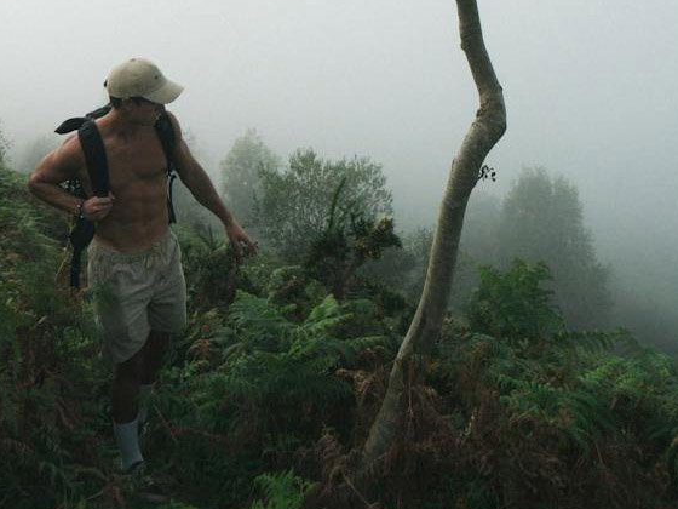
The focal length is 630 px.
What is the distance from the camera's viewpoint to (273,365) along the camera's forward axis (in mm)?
4612

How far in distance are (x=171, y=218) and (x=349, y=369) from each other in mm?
1872

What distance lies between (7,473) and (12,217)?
4735mm

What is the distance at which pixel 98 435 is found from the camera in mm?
4491

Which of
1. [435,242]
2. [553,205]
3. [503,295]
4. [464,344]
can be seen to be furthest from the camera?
[553,205]

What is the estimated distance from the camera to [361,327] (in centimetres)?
574

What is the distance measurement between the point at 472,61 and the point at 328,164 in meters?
31.4

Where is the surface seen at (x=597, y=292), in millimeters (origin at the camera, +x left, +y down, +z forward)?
(-23065, 3397, 55583)

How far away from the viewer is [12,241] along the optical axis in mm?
6546

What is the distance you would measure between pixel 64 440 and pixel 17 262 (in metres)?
1.76

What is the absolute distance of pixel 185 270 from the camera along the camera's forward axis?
7.03 meters

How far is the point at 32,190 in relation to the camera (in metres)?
3.91

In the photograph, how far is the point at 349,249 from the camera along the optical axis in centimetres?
709

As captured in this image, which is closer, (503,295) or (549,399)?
(549,399)

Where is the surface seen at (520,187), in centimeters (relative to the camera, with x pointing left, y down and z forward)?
(-1935, -717, 6675)

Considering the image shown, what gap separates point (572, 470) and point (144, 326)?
293 centimetres

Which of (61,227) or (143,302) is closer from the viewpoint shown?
(143,302)

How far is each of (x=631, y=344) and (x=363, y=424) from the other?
276 cm

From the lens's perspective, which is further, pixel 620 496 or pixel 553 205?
pixel 553 205

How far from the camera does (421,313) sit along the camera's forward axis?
3898mm

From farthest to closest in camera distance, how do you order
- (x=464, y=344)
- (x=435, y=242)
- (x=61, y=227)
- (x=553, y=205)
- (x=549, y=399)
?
(x=553, y=205) > (x=61, y=227) > (x=464, y=344) > (x=549, y=399) > (x=435, y=242)

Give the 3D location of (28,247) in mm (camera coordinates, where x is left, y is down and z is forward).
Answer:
(3470, -74, 7095)

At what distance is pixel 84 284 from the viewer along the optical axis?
558 centimetres
